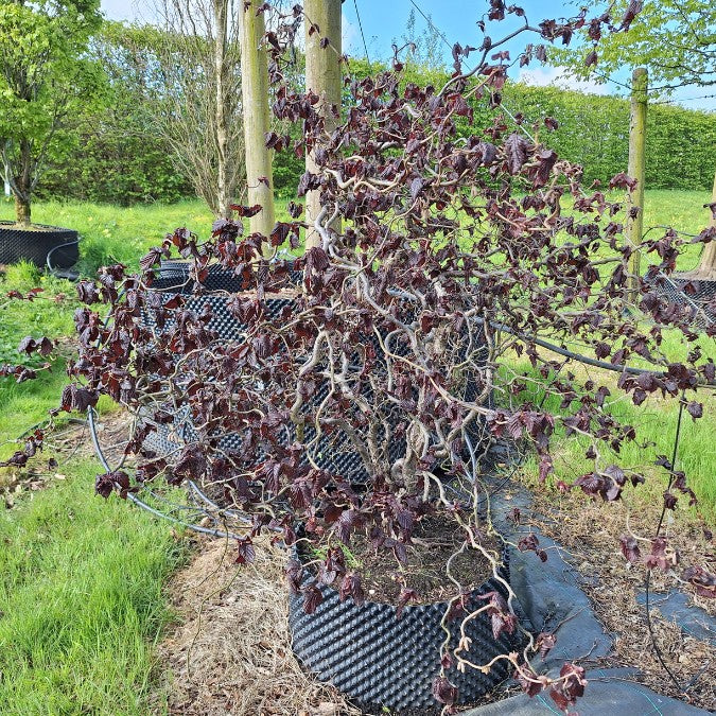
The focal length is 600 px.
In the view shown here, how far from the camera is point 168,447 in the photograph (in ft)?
12.0

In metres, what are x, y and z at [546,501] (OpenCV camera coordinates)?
(1.01, 0.77, 3.22)

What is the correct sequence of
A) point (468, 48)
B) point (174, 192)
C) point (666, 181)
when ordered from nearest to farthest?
point (468, 48) → point (174, 192) → point (666, 181)

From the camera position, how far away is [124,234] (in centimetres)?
949

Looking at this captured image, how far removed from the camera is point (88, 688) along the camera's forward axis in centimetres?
187

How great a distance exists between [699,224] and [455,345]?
1267 centimetres

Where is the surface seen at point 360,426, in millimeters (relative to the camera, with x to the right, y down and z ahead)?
(8, 261, 2281)

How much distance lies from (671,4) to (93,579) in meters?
7.47

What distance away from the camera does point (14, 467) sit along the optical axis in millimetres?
3523

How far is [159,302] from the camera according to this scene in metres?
1.93

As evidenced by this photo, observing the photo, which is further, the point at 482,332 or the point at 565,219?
the point at 482,332

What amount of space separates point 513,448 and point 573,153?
47.0 ft

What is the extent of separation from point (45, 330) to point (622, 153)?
16.8 meters

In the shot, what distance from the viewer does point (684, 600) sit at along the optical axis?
8.09 feet

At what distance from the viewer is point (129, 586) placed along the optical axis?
7.59ft

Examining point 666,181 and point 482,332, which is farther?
point 666,181

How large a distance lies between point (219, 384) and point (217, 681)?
39.4 inches

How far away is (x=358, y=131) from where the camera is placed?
7.27 ft

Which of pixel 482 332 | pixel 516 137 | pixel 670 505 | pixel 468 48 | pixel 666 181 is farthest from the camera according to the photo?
pixel 666 181

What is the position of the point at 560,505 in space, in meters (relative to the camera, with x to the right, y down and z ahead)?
(1.07, 0.78, 3.17)

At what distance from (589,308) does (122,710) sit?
2.00 meters

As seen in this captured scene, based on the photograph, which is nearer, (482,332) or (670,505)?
(670,505)

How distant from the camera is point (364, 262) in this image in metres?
1.68
